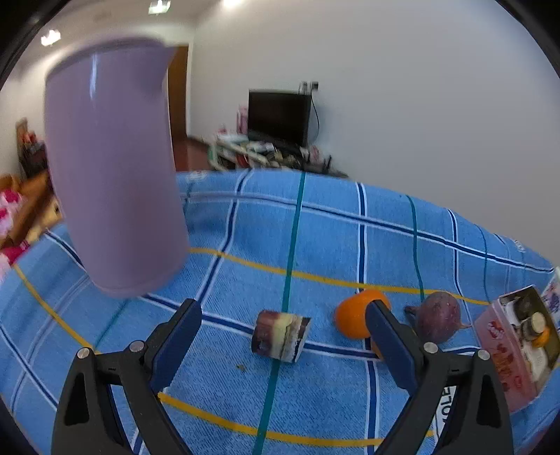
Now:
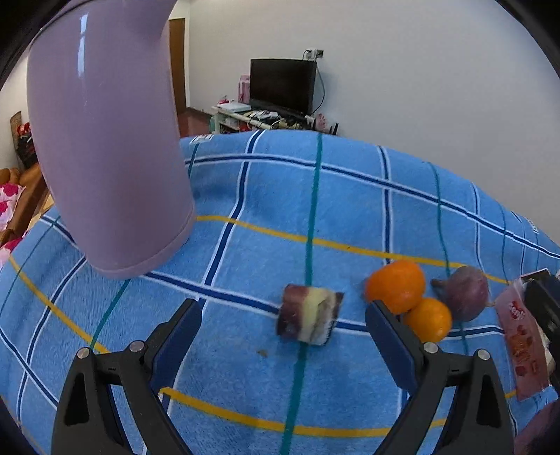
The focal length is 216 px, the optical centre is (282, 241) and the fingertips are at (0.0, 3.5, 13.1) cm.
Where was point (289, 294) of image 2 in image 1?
[263, 317]
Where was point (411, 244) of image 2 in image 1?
[385, 275]
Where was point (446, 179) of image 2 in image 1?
[423, 210]
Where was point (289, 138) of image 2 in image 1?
[275, 178]
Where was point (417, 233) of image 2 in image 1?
[392, 264]
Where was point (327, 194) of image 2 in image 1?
[306, 231]
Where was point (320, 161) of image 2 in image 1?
[301, 201]
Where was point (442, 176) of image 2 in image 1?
[419, 208]
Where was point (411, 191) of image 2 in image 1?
[386, 225]
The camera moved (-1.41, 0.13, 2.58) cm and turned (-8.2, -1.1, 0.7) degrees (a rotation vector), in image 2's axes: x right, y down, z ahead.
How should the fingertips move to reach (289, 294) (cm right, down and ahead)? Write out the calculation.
Same point in image 1: (263, 317)
Lens distortion: too large to triangulate
Estimated depth: about 12.2 cm
Right of the camera = (x - centre x) * depth / focal length = (289 - 282) * 12.2 / 216 = 0.4 cm
Down from the camera = (y - centre y) * depth / focal length = (294 - 241) * 12.2 / 216 = 3.0 cm
Offset = (right, down, depth) - fingertips = (0.4, 3.0, 12.2) - (0.0, 3.5, 13.1) = (0.4, -0.5, -0.9) cm
Would closing now pinch that exact spot? yes
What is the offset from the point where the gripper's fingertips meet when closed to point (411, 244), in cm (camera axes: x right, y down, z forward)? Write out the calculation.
Same point in image 1: (385, 275)
Lens distortion: too large to triangulate
Estimated depth: about 19.5 cm
Right of the camera: about 13.4 cm
Down from the camera: about 0.3 cm
Offset = (right, down, depth) - fingertips = (13.4, 0.3, 19.5) - (0.0, 3.5, 13.1) = (13.4, -3.2, 6.4) cm
Would closing now pinch that exact spot? no
